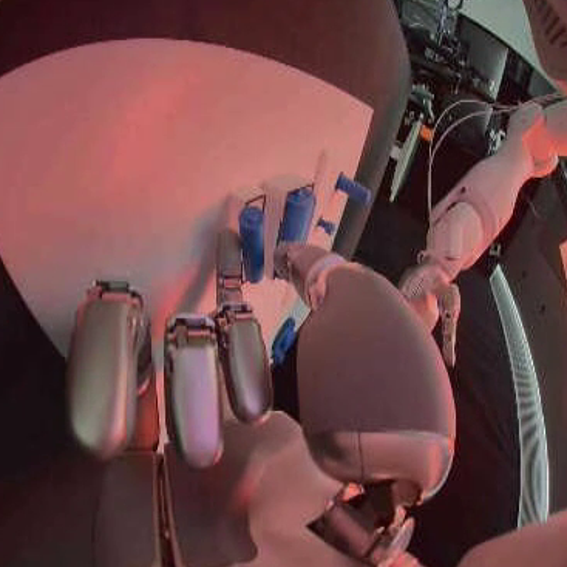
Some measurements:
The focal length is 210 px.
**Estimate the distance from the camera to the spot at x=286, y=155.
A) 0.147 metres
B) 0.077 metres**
A)

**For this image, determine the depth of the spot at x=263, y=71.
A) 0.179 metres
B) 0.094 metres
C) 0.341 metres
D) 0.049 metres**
B)

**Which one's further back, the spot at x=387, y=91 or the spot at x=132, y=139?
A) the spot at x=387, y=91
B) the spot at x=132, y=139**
A)

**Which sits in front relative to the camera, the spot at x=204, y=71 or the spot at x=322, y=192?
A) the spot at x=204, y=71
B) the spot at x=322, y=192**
A)

